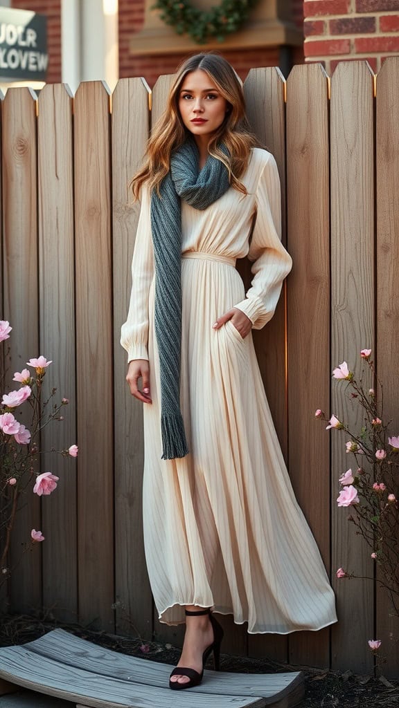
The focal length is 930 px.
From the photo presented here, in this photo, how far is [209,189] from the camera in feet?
10.6

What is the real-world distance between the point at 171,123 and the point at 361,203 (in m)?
0.75

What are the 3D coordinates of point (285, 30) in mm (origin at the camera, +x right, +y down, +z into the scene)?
(715, -2712, 7773)

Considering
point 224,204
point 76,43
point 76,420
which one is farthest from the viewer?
point 76,43

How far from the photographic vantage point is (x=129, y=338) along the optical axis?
3402 mm

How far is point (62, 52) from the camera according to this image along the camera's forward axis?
8.17 metres

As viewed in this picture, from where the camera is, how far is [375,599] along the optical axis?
3439mm

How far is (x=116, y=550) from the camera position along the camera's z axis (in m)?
3.84

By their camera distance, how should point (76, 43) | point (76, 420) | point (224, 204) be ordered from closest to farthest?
1. point (224, 204)
2. point (76, 420)
3. point (76, 43)

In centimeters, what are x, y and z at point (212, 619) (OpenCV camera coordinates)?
(5, 98, 341)

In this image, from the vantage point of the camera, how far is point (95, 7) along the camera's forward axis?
26.9 feet

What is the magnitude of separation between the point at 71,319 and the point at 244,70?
4917 mm

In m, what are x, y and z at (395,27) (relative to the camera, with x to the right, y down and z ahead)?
(0.85, -1.42, 4.04)

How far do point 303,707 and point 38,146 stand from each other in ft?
7.92

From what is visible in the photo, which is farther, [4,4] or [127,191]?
[4,4]

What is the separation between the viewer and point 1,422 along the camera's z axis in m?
3.43

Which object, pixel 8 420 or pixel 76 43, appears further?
pixel 76 43

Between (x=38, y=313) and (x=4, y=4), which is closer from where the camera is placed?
(x=38, y=313)

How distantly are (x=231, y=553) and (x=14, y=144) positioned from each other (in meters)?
1.91

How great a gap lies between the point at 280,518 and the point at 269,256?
0.98 meters

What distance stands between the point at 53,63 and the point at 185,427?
20.0 feet

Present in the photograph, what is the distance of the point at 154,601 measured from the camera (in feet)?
12.4

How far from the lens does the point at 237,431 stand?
10.8 feet
